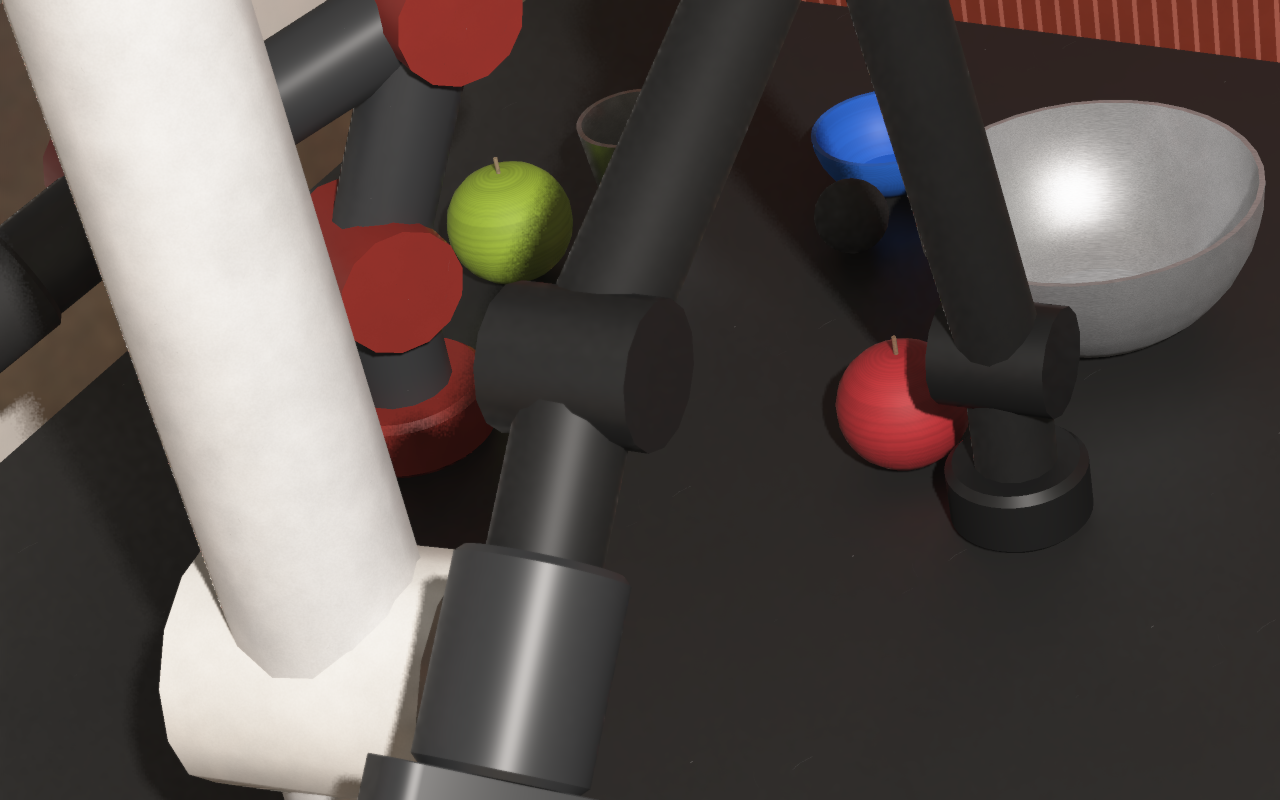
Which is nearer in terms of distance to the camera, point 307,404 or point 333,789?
point 307,404

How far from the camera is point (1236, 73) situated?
1.80 metres

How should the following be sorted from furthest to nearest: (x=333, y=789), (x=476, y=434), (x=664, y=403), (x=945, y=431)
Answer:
(x=476, y=434) → (x=945, y=431) → (x=333, y=789) → (x=664, y=403)

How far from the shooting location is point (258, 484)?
109.2cm

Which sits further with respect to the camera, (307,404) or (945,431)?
(945,431)

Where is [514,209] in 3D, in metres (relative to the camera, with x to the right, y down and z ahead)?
(-0.072, -0.109, 1.703)

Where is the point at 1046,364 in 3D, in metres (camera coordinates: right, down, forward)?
(0.191, -0.017, 1.404)

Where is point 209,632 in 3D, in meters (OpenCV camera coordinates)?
(-0.168, 0.091, 1.168)

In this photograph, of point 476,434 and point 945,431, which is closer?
point 945,431

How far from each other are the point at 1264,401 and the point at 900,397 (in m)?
0.19

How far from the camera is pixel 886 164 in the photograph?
67.53 inches

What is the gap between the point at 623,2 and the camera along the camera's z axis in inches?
79.38

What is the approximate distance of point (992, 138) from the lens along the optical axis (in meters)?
1.65

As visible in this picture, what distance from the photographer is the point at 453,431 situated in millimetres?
1594

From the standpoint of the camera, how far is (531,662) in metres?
1.00

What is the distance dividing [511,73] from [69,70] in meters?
0.98

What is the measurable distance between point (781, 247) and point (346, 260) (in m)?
0.31

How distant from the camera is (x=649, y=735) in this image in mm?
1401

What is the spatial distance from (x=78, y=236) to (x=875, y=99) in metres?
0.52

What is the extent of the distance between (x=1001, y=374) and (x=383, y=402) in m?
0.36

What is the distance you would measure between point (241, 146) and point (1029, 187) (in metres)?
0.74

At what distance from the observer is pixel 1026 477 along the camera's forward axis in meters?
1.45

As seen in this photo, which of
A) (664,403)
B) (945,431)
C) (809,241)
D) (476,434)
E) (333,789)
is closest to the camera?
(664,403)
